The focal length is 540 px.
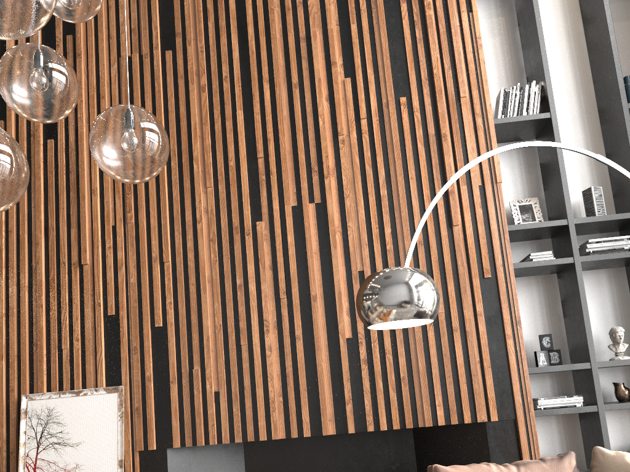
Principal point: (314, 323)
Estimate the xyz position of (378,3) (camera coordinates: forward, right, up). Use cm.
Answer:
(396, 47, 236)

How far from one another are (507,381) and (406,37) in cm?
257

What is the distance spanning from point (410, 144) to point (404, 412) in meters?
1.87

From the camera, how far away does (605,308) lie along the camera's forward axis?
4.05 m

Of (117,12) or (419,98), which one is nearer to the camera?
(419,98)

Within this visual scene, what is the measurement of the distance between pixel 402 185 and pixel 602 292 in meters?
1.74

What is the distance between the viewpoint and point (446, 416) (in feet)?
11.6

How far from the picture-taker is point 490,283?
3651mm

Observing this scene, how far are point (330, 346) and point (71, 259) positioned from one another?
1.98 metres

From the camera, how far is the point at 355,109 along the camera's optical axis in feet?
12.8

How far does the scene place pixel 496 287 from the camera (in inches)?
144

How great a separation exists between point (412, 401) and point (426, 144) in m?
1.81

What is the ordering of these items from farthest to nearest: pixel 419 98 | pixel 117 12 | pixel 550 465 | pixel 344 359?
1. pixel 117 12
2. pixel 419 98
3. pixel 344 359
4. pixel 550 465

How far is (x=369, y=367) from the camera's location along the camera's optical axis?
3632 millimetres

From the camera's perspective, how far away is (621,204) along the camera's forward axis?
4052mm

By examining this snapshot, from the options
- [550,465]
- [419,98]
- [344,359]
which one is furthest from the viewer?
[419,98]

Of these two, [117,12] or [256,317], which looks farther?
[117,12]

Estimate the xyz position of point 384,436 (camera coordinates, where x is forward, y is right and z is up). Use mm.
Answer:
(3998, 518, -836)

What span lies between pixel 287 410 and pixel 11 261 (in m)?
2.28

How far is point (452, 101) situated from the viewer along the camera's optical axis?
150 inches

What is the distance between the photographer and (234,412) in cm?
364

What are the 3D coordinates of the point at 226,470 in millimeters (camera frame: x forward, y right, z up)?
(3938, -646, -1075)
